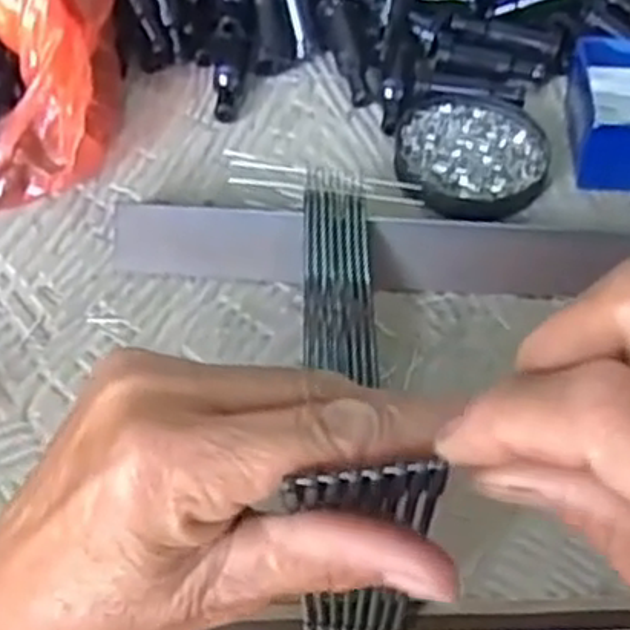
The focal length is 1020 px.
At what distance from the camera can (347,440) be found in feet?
0.700

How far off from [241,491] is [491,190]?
37.7 cm

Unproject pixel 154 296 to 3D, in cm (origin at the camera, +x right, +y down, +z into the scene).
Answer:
(-7.9, -0.9, 51.9)

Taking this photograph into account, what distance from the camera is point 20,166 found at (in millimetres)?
548

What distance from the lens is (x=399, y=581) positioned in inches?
8.30

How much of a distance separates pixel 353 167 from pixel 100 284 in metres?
0.153

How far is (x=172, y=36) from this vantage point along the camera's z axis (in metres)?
0.620

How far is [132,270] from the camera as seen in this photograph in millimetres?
528

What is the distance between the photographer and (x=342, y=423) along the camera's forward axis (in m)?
0.216

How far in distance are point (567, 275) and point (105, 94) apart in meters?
0.272

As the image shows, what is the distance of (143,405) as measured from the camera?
0.218m

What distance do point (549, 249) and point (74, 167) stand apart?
25.5 cm

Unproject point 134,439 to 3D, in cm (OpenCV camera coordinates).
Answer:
(-3.6, 2.5, 20.9)

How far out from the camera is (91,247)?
0.541 meters

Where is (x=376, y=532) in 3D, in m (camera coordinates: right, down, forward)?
(0.013, 0.046, 0.212)

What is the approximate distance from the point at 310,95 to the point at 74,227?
166mm

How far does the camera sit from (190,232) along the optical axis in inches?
20.67
